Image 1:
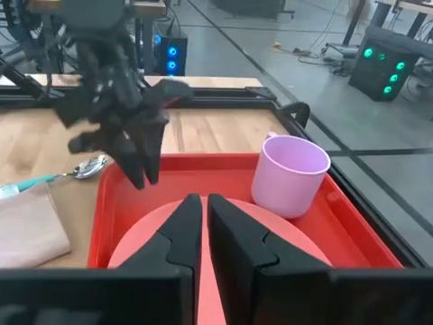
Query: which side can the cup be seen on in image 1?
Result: right
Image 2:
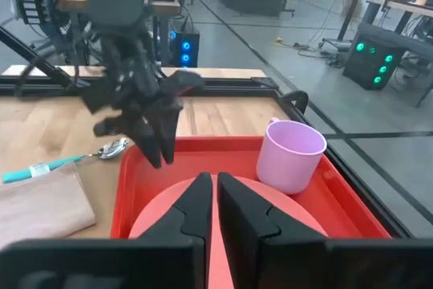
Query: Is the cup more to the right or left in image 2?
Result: right
